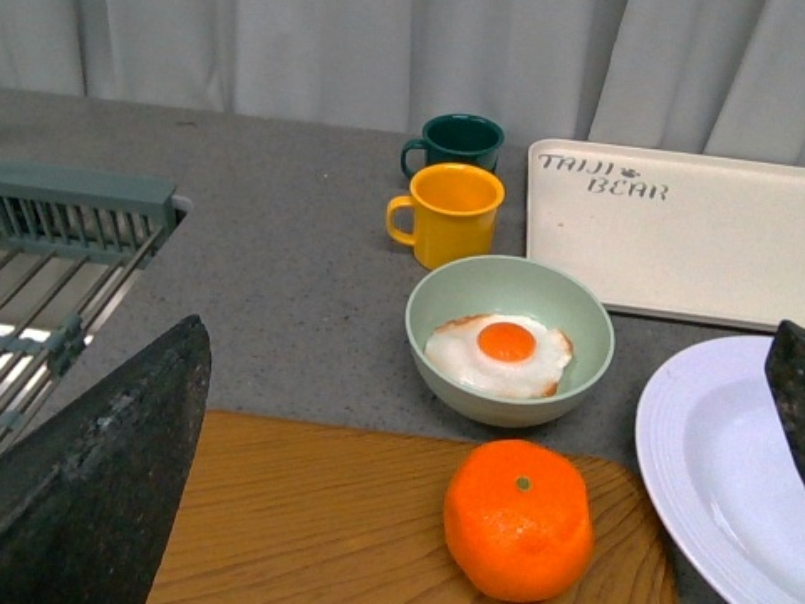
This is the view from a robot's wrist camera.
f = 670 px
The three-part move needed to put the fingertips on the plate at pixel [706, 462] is 16.4 centimeters right, 26.3 centimeters down and 19.7 centimeters forward.
